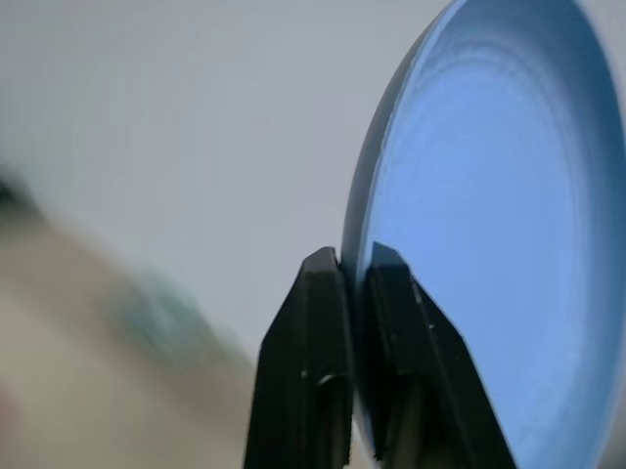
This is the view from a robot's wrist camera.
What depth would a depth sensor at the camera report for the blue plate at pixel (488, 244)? 0.151 metres
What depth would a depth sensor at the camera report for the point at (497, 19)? 0.131 metres
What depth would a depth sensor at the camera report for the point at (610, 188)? 0.191 metres
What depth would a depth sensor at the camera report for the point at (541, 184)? 0.173 metres
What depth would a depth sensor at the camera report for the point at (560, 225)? 0.184 metres
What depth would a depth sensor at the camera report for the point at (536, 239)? 0.174 metres
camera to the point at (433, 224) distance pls 0.128 metres
